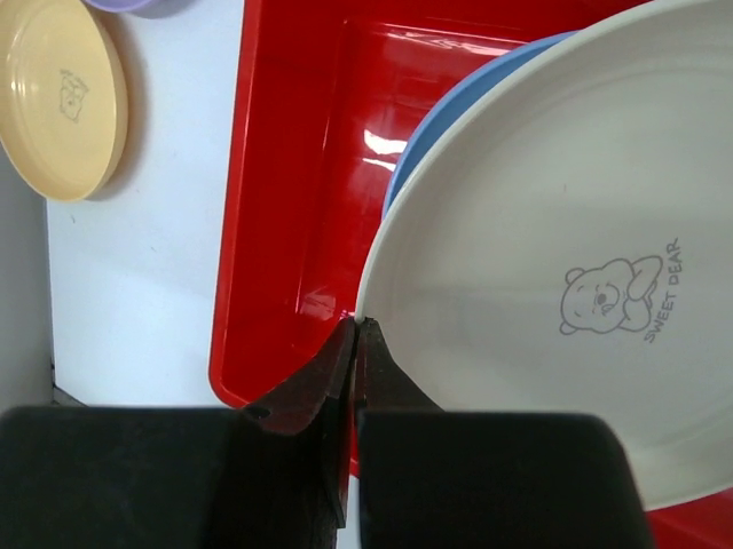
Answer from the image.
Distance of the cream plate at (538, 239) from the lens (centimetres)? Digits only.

15.4

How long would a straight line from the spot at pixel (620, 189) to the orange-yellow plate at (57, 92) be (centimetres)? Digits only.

52.4

